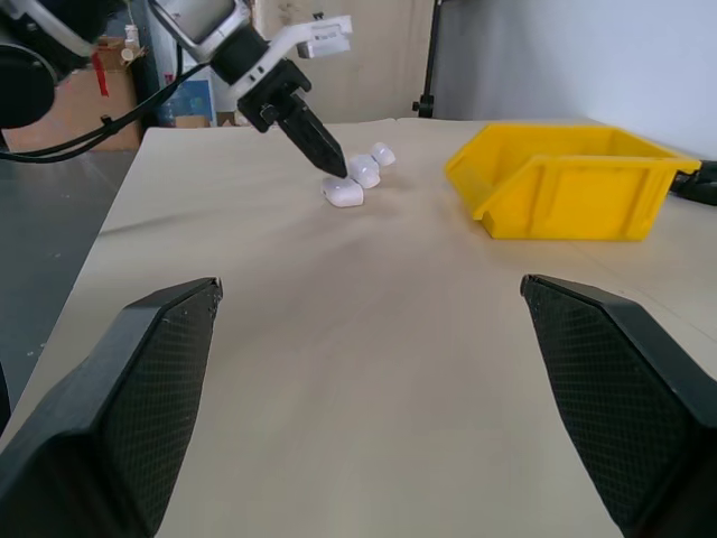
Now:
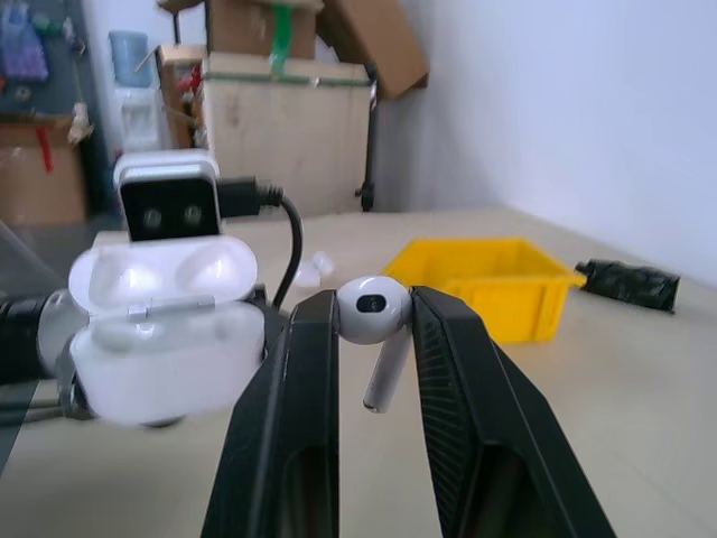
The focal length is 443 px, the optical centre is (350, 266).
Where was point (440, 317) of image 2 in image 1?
on the gripper
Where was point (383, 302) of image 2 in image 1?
moved
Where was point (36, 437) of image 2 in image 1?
[88, 295]
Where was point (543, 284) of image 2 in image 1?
[647, 166]
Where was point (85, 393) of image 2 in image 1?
moved
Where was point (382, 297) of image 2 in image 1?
moved
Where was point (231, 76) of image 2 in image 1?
out of view
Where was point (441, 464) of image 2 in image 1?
on the gripper
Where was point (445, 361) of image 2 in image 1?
on the gripper
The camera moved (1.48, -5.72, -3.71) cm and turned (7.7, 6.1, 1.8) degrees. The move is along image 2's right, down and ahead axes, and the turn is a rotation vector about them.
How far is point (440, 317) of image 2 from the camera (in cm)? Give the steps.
In image 1: it moves with the camera, so can't triangulate
Estimated depth ≈ 7.8 cm
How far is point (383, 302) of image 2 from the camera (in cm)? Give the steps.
In image 1: it moved, so can't triangulate
Estimated depth ≈ 9.8 cm
